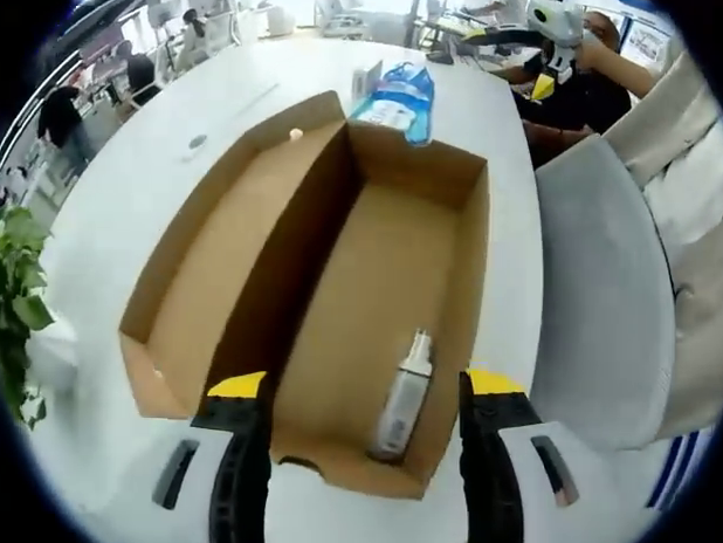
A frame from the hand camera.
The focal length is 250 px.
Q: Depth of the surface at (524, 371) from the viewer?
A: 213 millimeters.
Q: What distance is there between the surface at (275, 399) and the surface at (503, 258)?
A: 294 millimeters.
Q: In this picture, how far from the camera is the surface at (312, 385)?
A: 203 millimeters.
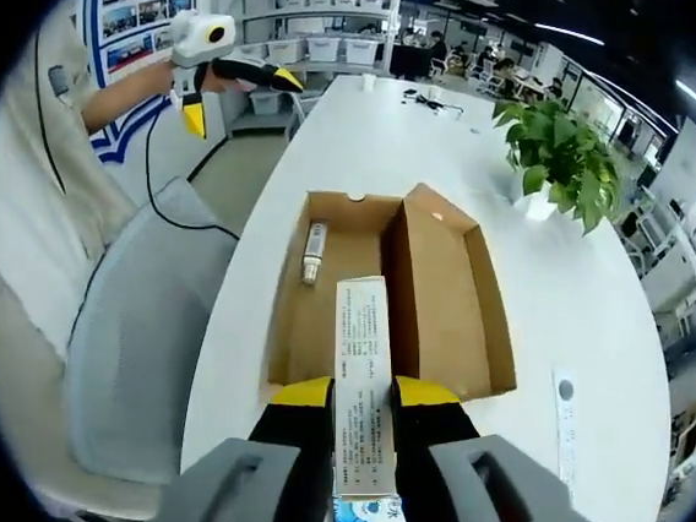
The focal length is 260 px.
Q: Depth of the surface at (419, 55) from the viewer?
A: 1946 millimeters.
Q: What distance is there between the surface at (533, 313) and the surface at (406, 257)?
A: 280 millimeters.
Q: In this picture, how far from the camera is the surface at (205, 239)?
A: 379 millimeters.
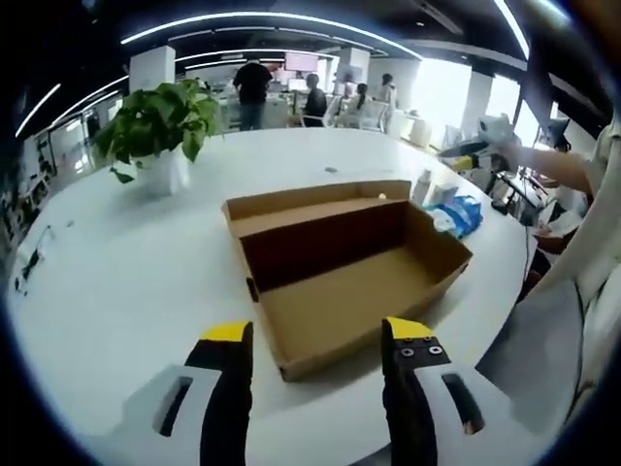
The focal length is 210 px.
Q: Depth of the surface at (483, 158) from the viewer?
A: 309 millimeters.
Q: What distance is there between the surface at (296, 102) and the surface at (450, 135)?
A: 2562 millimeters.
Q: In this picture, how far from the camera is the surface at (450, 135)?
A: 2411 millimeters.
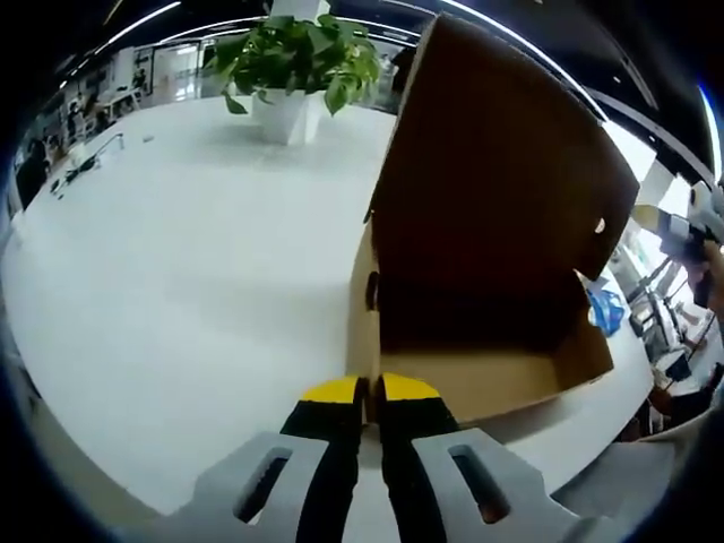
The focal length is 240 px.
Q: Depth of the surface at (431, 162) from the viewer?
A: 150 millimeters.
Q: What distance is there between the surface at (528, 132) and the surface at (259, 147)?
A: 473 millimeters.
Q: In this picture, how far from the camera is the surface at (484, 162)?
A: 146 millimeters.
